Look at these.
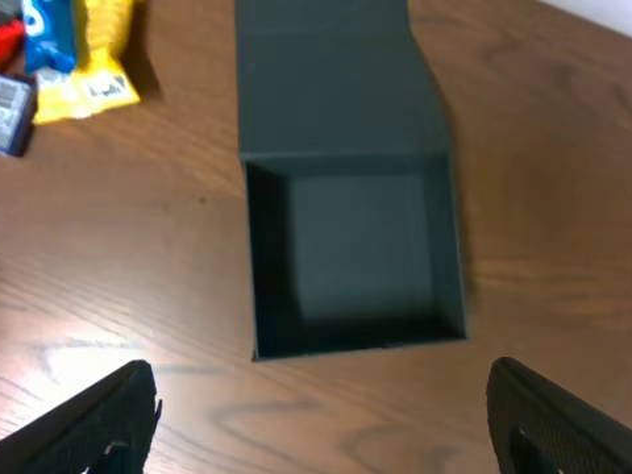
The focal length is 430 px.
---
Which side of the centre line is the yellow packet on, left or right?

Left.

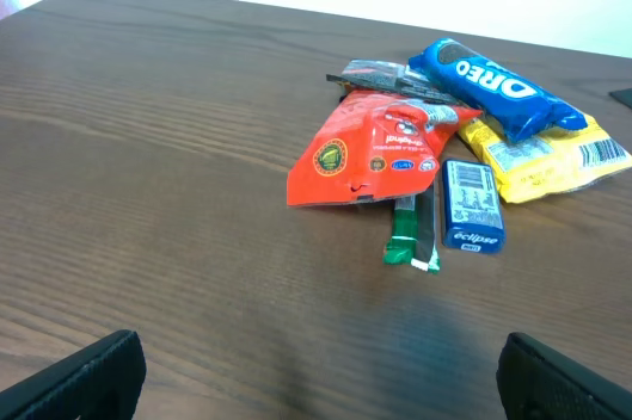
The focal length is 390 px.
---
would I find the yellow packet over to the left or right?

Right.

